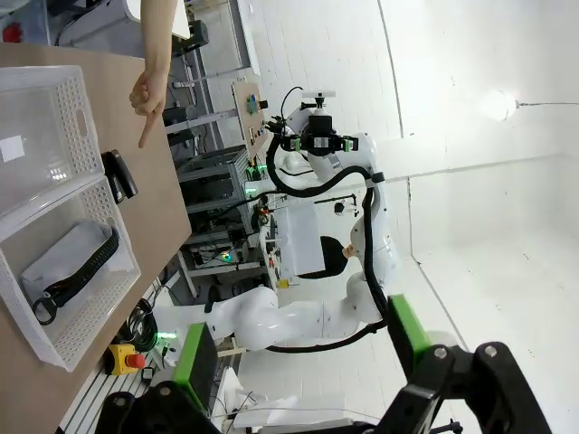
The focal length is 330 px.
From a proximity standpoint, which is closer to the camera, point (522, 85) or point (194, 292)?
point (194, 292)

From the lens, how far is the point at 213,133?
3.917 m

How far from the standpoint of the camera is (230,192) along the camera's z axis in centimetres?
264.4

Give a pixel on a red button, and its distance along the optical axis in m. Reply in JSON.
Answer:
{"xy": [128, 359], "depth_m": 0.693}

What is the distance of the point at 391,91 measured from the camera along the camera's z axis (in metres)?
3.551

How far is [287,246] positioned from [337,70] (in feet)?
7.726

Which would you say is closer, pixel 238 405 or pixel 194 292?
pixel 238 405

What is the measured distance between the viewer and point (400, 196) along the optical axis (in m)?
3.989

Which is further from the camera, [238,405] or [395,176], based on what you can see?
[395,176]

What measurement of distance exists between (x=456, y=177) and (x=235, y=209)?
9.228ft

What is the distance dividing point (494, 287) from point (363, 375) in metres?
1.830

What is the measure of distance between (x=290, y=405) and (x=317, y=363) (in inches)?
75.85

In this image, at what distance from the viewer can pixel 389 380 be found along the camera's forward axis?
240.2cm

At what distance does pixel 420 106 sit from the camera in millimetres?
3566

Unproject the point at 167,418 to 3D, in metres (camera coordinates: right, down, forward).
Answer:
(-0.040, 0.064, 0.088)

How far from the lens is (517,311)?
2.675 metres

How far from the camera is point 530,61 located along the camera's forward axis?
3.099 m

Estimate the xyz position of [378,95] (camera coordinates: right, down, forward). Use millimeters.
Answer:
(1030, -1493, 3585)
